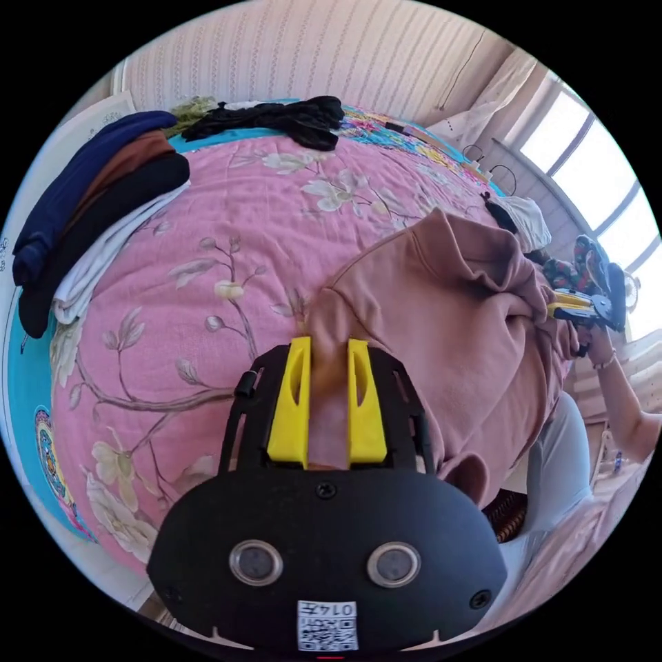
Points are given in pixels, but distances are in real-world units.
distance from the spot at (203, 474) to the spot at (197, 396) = 6.2 cm
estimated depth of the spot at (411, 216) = 29.0 cm
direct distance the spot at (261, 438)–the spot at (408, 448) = 5.4 cm
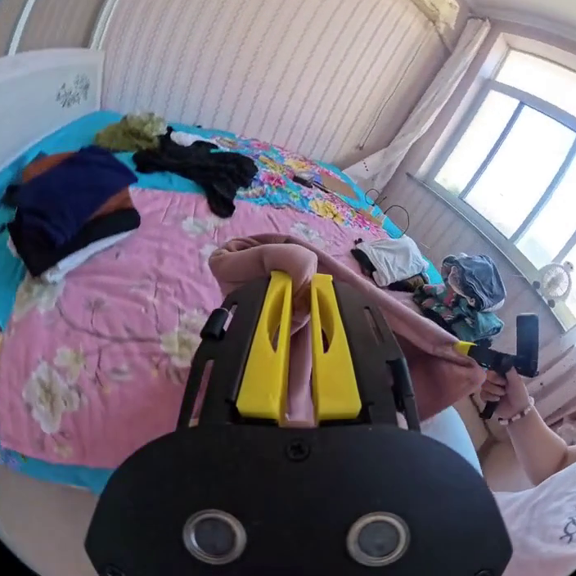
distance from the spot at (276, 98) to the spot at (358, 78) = 70.7 cm
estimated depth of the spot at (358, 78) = 131.9 cm
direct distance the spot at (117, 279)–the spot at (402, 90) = 243.0 cm
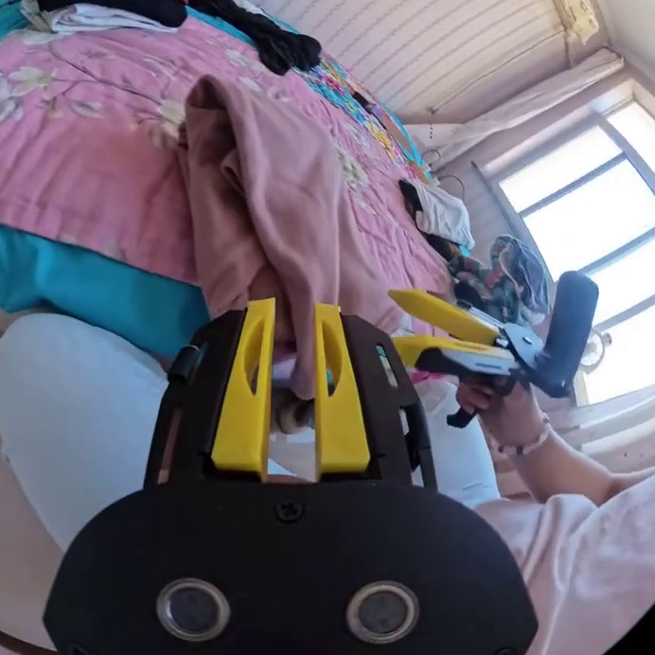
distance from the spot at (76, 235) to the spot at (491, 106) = 263.3 cm
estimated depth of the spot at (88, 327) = 16.0 cm
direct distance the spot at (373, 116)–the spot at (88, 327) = 140.8 cm
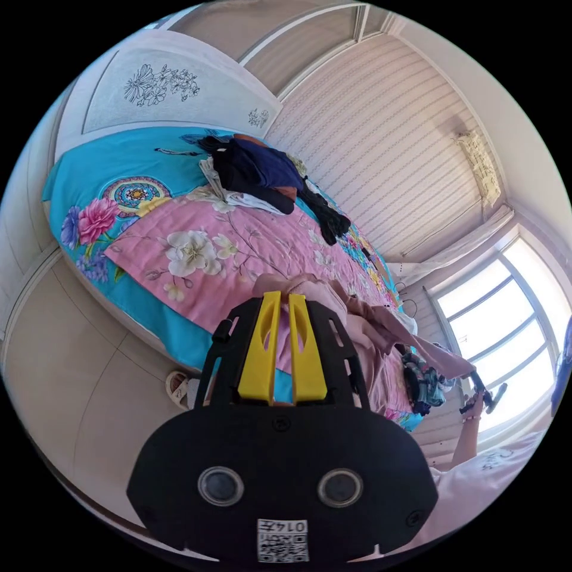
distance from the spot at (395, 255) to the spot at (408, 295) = 57.3 cm
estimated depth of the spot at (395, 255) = 199.5 cm
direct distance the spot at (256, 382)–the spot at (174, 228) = 34.9 cm
